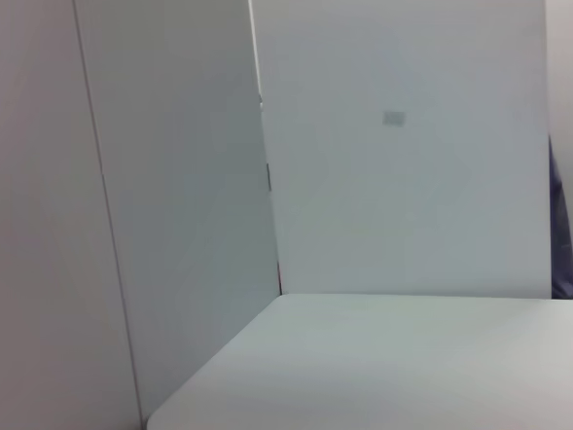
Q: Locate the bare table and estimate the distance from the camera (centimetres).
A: column 386, row 368, 68.6 cm
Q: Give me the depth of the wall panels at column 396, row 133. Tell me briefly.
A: Somewhere near 89.3 cm.
